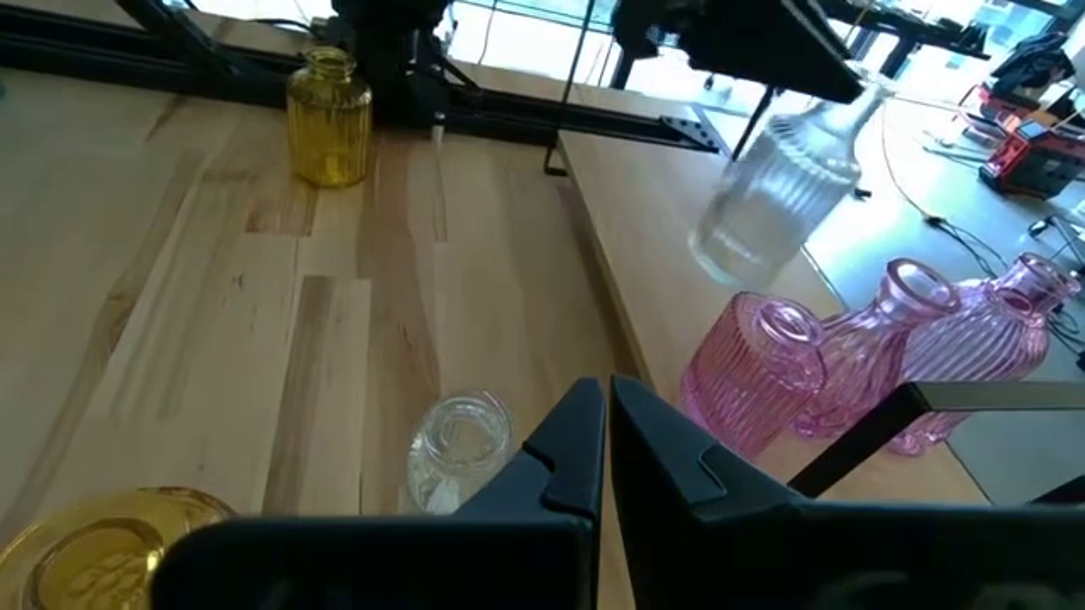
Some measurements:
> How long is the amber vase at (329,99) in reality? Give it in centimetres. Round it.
~10cm
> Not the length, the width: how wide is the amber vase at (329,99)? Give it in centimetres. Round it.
~6cm
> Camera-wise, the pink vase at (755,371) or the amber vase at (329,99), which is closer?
the pink vase
